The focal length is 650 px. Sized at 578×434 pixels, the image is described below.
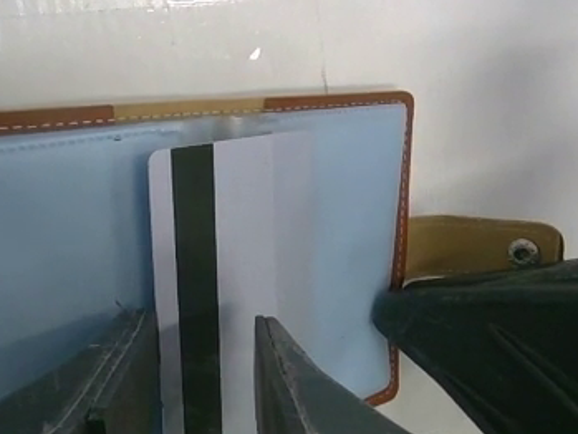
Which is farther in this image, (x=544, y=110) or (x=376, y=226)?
(x=544, y=110)

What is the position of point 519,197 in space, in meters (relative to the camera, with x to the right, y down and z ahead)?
(0.089, -0.007, 0.262)

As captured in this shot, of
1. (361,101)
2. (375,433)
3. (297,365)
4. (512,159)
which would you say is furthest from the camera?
(512,159)

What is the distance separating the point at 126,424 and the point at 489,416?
0.116 meters

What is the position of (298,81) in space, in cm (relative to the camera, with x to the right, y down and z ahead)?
(0.2, -3.7, 18.1)

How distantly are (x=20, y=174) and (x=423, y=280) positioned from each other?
0.136 metres

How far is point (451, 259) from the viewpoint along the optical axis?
217 mm

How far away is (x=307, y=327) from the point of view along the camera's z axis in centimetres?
18.6

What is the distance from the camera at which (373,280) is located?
0.203m

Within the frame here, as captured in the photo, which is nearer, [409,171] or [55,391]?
[55,391]

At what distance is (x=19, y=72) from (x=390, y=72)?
0.114 metres

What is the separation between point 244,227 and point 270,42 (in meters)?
0.050

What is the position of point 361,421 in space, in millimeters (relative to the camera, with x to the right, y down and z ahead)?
(10, 27, 86)

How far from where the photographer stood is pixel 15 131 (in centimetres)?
12.9

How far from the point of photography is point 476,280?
0.648ft

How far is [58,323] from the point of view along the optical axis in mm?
134

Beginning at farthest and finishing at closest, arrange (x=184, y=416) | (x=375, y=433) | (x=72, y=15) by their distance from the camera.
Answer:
(x=184, y=416) > (x=72, y=15) > (x=375, y=433)

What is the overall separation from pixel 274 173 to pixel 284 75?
29 mm

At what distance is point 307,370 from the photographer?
0.106m

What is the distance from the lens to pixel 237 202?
0.160 m

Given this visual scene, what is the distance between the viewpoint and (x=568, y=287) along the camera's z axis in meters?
0.172

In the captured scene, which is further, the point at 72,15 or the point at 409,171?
the point at 409,171

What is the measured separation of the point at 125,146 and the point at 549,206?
0.199 metres
